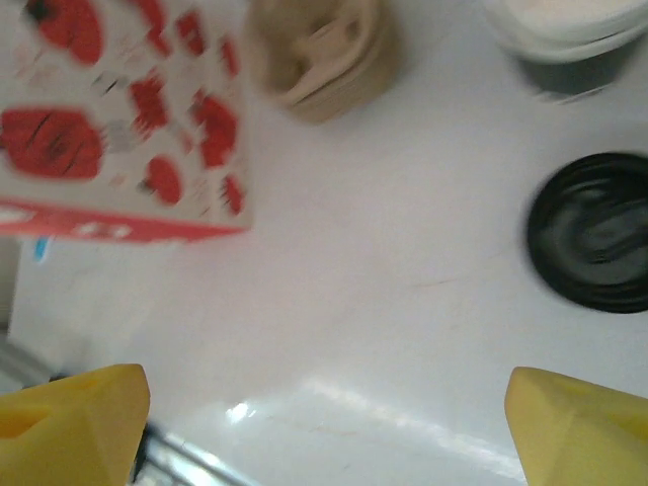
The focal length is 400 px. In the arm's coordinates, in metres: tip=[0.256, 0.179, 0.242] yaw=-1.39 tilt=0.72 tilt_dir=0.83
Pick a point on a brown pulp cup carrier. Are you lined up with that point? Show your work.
Brown pulp cup carrier: at (349, 58)
Where the gripper would land, going straight down: (470, 313)
Error right in the image ≈ -0.056 m
Error up in the image ≈ 0.166 m
Image right, in the arm's axes = (cos(yaw), sin(yaw)) = (cos(-1.39), sin(-1.39)) = (0.180, -0.984)
Image up, in the arm's axes = (-sin(yaw), cos(yaw)) = (0.984, 0.180)
Move = error right * image right + error up * image up = -0.056 * (0.180, -0.984) + 0.166 * (0.984, 0.180) = (0.153, 0.085) m
New position = tip + move = (0.256, 0.179) + (0.153, 0.085) = (0.409, 0.264) m
Length of the move = sqrt(0.153^2 + 0.085^2) = 0.175 m
Lined up (within 0.02 m)? 0.175 >= 0.02, so no
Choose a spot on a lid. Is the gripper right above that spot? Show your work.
Lid: at (588, 218)
Where the gripper would land, going straight down: (470, 313)
Error right in the image ≈ 0.073 m
Error up in the image ≈ 0.062 m
Image right, in the arm's axes = (cos(yaw), sin(yaw)) = (cos(-1.39), sin(-1.39)) = (0.180, -0.984)
Image up, in the arm's axes = (-sin(yaw), cos(yaw)) = (0.984, 0.180)
Move = error right * image right + error up * image up = 0.073 * (0.180, -0.984) + 0.062 * (0.984, 0.180) = (0.074, -0.061) m
New position = tip + move = (0.256, 0.179) + (0.074, -0.061) = (0.330, 0.118) m
Length of the move = sqrt(0.074^2 + (-0.061)^2) = 0.096 m
Lined up (within 0.02 m)? 0.096 >= 0.02, so no
